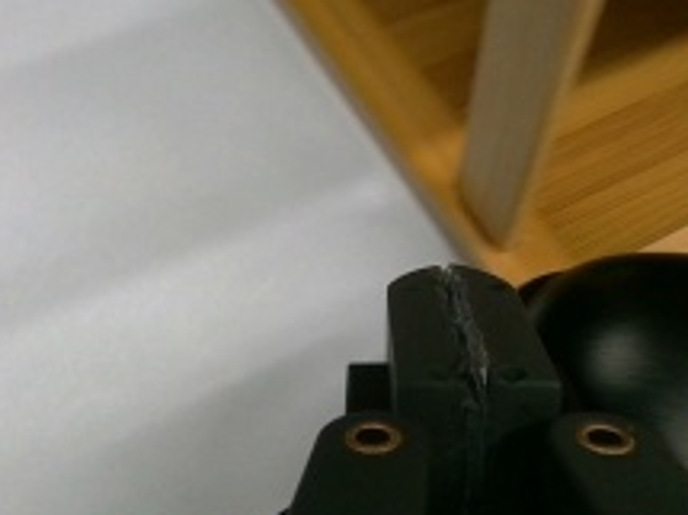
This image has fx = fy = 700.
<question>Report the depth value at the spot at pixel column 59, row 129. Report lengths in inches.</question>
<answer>8.0 in</answer>
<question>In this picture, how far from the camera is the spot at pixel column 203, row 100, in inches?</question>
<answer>8.2 in</answer>
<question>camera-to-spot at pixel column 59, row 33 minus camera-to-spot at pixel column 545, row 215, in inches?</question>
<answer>1.7 in</answer>
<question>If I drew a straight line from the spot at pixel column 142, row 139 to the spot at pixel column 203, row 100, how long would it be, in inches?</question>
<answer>0.8 in</answer>
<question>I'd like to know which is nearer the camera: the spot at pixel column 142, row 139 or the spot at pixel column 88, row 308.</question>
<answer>The spot at pixel column 88, row 308</answer>
